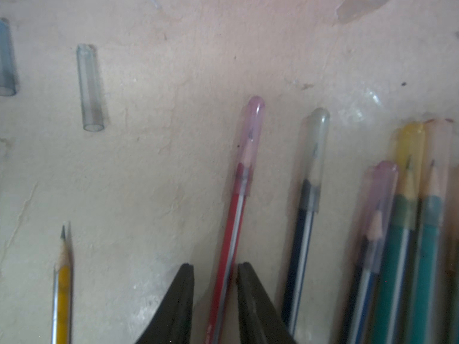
* **closer object to fingertips the capped pencils at (427, 234) vs the red pencil at (231, 234):** the red pencil
